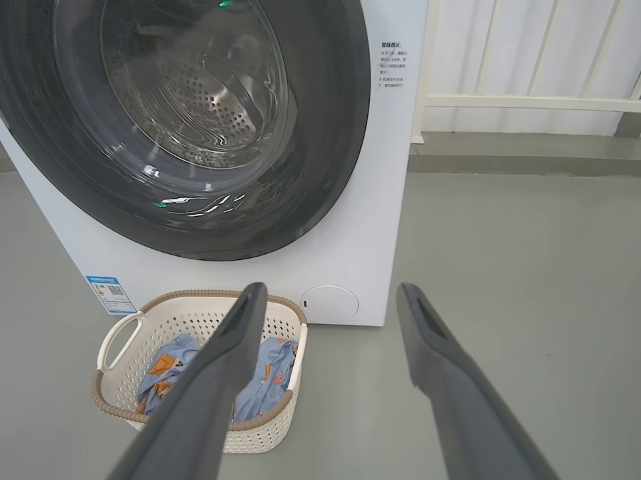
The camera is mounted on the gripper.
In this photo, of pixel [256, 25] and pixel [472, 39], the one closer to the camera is pixel [256, 25].
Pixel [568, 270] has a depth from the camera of 75.5 centimeters.
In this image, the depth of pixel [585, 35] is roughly 102.3 centimeters.
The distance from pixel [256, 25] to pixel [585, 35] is 122.0 centimeters.
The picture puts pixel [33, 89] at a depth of 39.2 centimeters.
